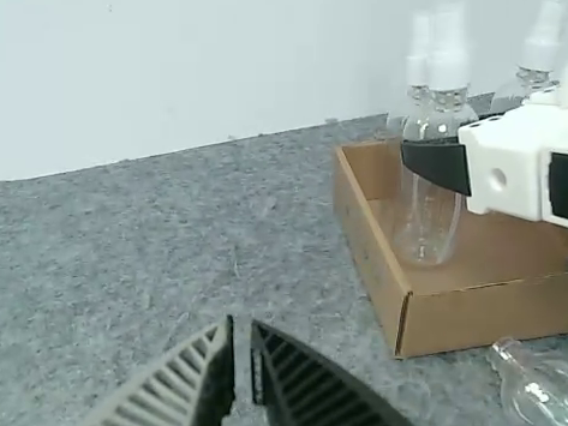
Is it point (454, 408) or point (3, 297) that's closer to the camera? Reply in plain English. When point (454, 408) and point (3, 297) are compared by distance to the camera, the closer is point (454, 408).
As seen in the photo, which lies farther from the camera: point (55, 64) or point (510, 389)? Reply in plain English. Out of point (55, 64) and point (510, 389), the one further from the camera is point (55, 64).
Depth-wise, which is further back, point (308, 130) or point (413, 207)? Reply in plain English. Of the two, point (308, 130) and point (413, 207), the farther is point (308, 130).
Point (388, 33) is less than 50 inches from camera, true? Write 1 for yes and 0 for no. 1
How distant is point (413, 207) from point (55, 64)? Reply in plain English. The vector from point (55, 64) to point (413, 207) has a length of 11.9 inches.
